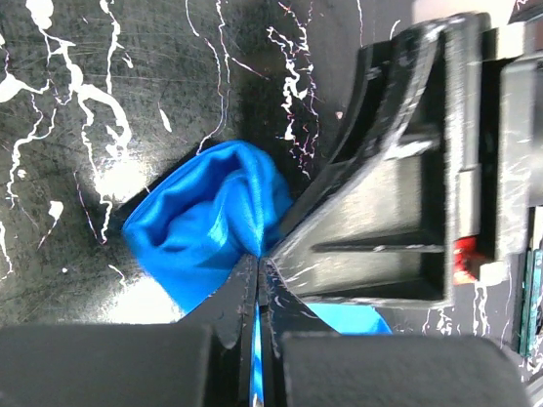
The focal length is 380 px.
> How far does the utensils at (530, 300) lie from the point of view of this shot (m)? Number only.
0.372
> 0.3 meters: is point (312, 231) farther than that from the camera? Return a boolean.
false
> What distance is point (41, 242) from the camera at (m)? Number only.
0.151
